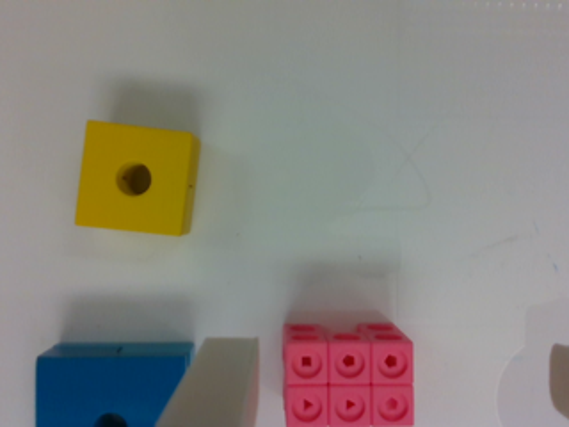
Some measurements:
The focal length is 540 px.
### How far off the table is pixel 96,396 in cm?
2.7

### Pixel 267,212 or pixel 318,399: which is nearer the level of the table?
pixel 267,212

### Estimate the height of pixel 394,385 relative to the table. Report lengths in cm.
3.9

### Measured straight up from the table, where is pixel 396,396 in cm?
3.9

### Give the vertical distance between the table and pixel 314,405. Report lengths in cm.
3.8

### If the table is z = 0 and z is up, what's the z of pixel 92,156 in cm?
2.8

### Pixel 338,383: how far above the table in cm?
3.9

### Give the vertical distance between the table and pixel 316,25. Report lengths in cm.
0.0

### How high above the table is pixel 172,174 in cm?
2.7

